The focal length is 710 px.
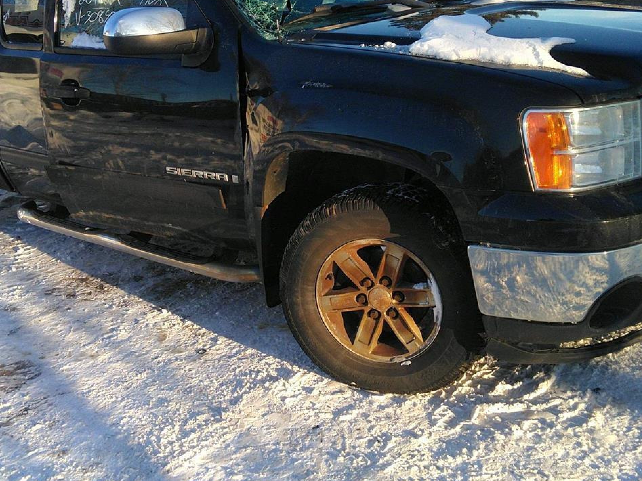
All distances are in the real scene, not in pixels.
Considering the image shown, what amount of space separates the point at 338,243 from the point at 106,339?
1.46 meters

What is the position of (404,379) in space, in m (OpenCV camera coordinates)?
(0.33, 0.55, 2.84)

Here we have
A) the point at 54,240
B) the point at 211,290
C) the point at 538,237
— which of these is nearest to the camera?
the point at 538,237

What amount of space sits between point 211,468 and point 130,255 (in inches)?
86.1

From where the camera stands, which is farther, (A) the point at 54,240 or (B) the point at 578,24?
(A) the point at 54,240

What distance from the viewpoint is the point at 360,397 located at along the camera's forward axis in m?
2.94

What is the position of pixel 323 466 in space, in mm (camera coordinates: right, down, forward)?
(8, 795, 2549)

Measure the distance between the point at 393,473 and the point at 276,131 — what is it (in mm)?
1330

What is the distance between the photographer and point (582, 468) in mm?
2454

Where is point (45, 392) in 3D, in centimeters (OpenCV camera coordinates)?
(-121, 67, 312)

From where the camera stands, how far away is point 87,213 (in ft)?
12.3

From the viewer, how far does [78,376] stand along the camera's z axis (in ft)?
10.6

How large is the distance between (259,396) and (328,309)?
47cm

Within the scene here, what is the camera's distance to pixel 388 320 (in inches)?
110

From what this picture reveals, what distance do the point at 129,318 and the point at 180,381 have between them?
2.51 ft

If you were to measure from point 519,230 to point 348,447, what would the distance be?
39.6 inches

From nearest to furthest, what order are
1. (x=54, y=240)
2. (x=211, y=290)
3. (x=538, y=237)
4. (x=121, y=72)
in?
(x=538, y=237)
(x=121, y=72)
(x=211, y=290)
(x=54, y=240)

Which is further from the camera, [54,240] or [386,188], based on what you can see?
[54,240]

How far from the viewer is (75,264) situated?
4532mm

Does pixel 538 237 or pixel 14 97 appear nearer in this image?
pixel 538 237

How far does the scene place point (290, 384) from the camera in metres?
3.05

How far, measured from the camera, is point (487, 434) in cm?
266

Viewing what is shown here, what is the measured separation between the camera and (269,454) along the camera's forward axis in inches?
103
